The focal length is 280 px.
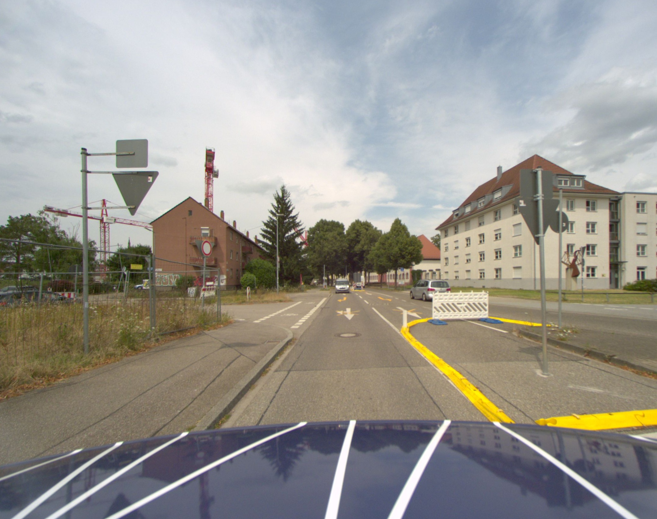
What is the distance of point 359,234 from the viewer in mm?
71914

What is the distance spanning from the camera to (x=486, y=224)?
131ft

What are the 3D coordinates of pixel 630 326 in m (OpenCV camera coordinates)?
(10.51, 2.30, 8.65)

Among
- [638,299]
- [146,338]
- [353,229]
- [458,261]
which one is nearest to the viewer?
[146,338]

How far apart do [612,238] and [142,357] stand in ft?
160

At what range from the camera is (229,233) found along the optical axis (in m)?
41.5

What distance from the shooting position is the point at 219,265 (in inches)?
1582

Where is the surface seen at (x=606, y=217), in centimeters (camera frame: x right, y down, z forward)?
(3400, -524, 3163)

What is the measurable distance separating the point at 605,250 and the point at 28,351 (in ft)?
154

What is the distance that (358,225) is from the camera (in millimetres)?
72226

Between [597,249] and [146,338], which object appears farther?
[597,249]

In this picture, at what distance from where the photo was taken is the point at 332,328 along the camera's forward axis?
32.0 ft

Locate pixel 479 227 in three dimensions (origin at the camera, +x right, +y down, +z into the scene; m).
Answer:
(23.39, -4.96, 41.54)

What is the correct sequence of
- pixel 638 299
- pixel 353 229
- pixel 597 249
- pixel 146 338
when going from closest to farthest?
pixel 146 338, pixel 638 299, pixel 597 249, pixel 353 229

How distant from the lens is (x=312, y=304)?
68.4 ft

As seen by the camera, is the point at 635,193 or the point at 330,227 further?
the point at 330,227

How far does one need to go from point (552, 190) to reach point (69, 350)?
8.28 meters

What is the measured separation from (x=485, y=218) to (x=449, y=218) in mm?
13635

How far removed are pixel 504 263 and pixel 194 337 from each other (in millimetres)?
39116

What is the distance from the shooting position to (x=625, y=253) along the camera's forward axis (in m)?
31.5

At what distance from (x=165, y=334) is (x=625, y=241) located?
4782cm

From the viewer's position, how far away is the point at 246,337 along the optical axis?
8.22 meters
